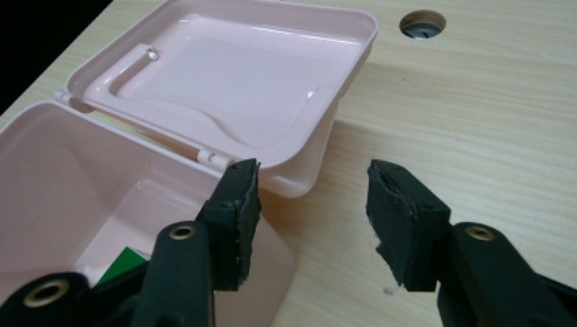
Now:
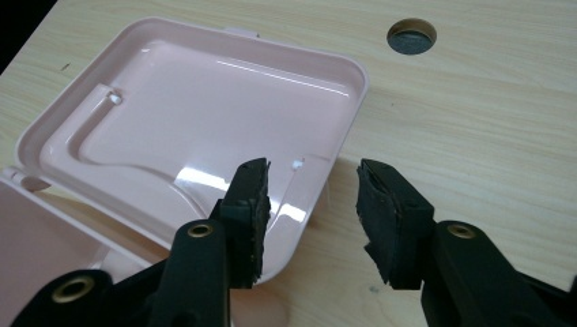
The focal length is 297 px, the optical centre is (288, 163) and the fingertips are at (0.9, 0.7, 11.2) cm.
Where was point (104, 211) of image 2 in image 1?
[143, 125]
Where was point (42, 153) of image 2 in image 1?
[87, 91]
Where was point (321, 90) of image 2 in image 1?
[335, 46]
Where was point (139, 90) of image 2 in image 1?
[174, 51]
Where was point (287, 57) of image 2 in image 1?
[306, 18]
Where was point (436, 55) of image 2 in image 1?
[445, 38]
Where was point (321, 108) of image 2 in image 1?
[335, 59]
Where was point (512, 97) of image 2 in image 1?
[519, 71]
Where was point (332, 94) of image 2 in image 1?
[344, 45]
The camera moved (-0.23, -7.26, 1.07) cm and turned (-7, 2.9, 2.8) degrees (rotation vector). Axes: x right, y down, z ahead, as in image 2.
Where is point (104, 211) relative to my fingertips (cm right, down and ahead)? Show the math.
Same point in image 1: (143, 125)
Lens distortion: small
Corrected for the turn = (143, 125) rotated by (7, -2.9, -2.8) degrees = (118, 94)
Parallax in y = 94 - 211 = -117 px
Pixels from centre = 94 - 163 = -69 px
Depth = (focal length * move down - pixels from centre * move ahead) / parallax = (297 * (-7.26) - (-69) * 1.07) / (-117) = (-2156.22 - (-73.83)) / (-117) = -2082.39 / (-117) = 17.8 cm
Right of the camera ≈ -11.1 cm
Down from the camera ≈ 3.0 cm
From the fingertips = (right, down, depth) - fingertips = (-11.1, 3.0, 17.8) - (0.9, 0.7, 11.2) = (-12.0, 2.3, 6.6) cm
Between the fingers? no
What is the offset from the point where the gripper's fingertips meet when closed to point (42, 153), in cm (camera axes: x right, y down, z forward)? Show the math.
Same point in image 1: (87, 91)
Lens distortion: small
Corrected for the turn = (87, 91) rotated by (7, -2.9, -2.8) degrees = (52, 59)
Parallax in y = 59 - 153 = -94 px
Pixels from centre = 59 - 163 = -104 px
Depth = (focal length * move down - pixels from centre * move ahead) / parallax = (297 * (-7.26) - (-104) * 1.07) / (-94) = (-2156.22 - (-111.28)) / (-94) = -2044.94 / (-94) = 21.8 cm
Right of the camera = (x - centre x) * depth / focal length = (42 - 288) * 21.8 / 297 = -18.1 cm
Down from the camera = (y - centre y) * depth / focal length = (153 - 163) * 21.8 / 297 = -0.7 cm
From the fingertips = (right, down, depth) - fingertips = (-18.1, -0.7, 21.8) - (0.9, 0.7, 11.2) = (-19.0, -1.4, 10.6) cm
Between the fingers? no
